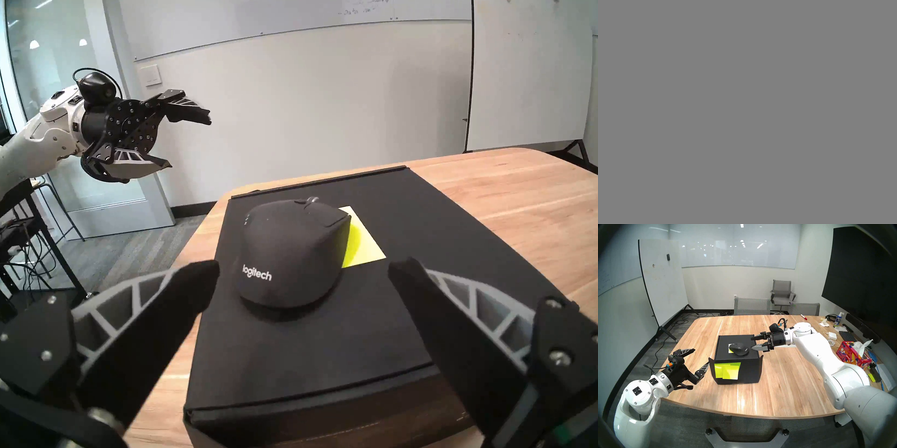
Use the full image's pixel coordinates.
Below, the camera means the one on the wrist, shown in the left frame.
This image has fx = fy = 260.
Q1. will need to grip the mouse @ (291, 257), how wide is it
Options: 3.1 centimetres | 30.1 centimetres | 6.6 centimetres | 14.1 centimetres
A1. 6.6 centimetres

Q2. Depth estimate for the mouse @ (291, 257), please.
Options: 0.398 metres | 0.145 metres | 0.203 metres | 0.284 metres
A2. 0.145 metres

